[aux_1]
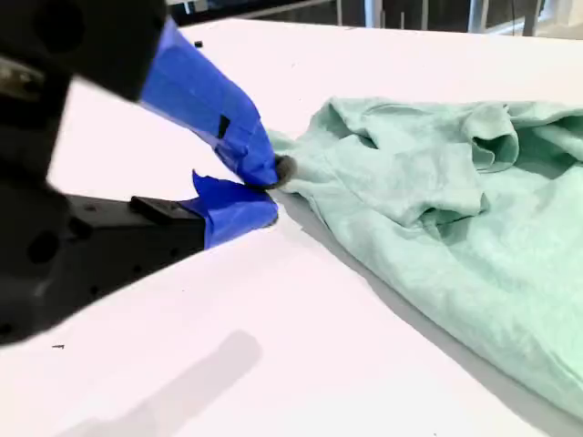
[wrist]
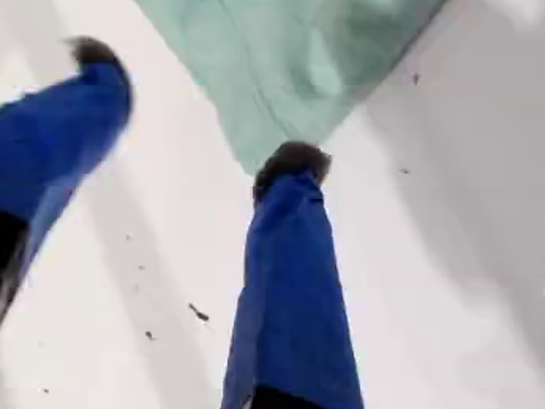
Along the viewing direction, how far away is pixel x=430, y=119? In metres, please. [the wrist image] 0.257 m.
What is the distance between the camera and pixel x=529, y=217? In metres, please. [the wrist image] 0.239 m.
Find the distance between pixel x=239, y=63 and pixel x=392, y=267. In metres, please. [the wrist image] 0.097 m.
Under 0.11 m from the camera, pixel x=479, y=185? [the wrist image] No.
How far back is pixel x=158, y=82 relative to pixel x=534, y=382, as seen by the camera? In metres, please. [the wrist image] 0.100 m.
